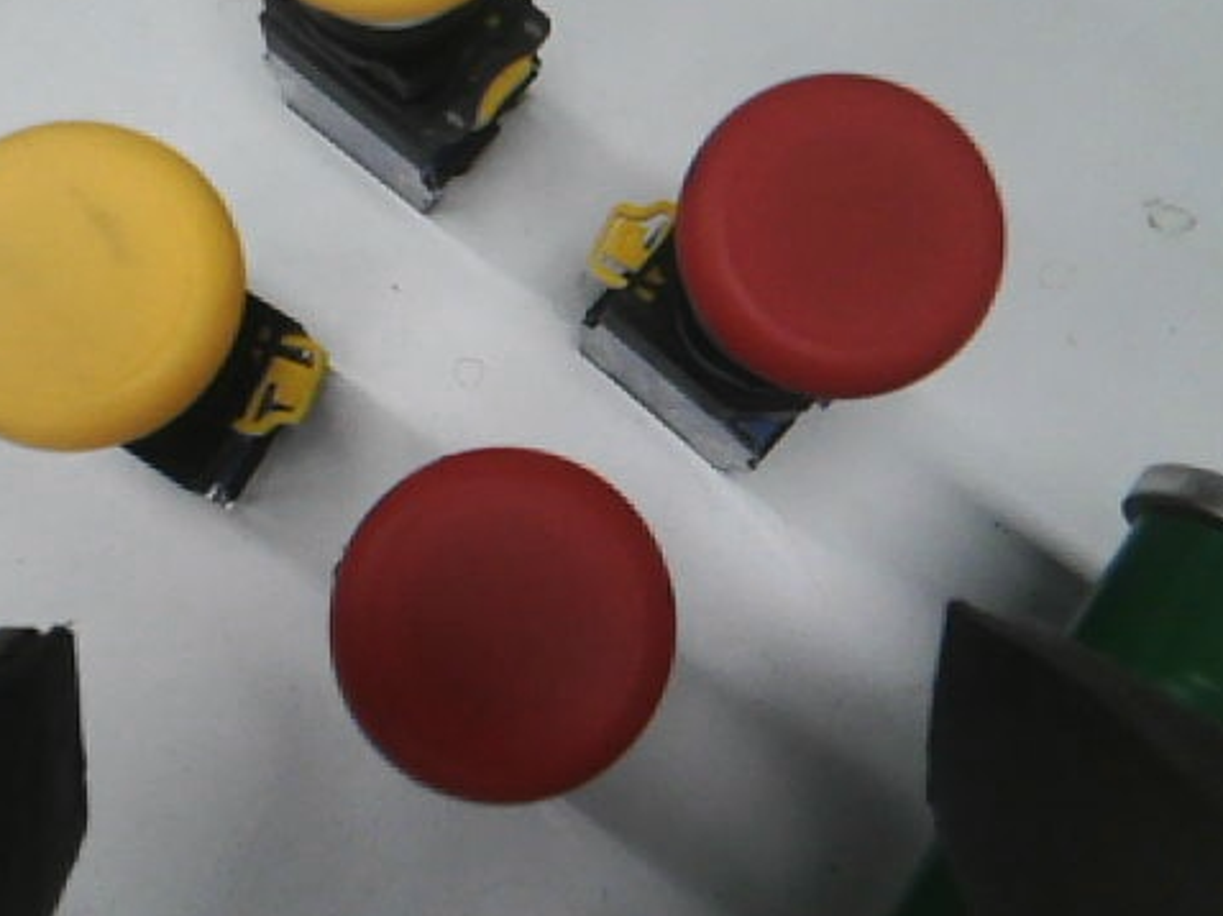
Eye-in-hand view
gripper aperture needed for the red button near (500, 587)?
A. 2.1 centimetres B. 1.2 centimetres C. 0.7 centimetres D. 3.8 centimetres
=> D
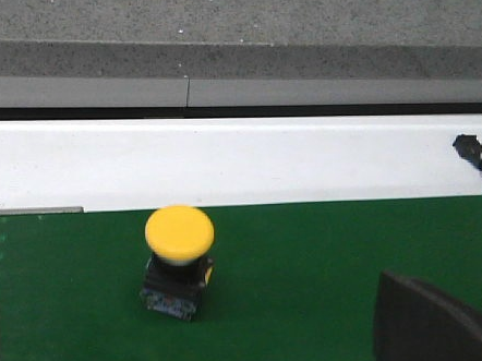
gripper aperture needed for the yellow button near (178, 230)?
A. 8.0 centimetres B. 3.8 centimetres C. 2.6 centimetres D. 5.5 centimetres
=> B
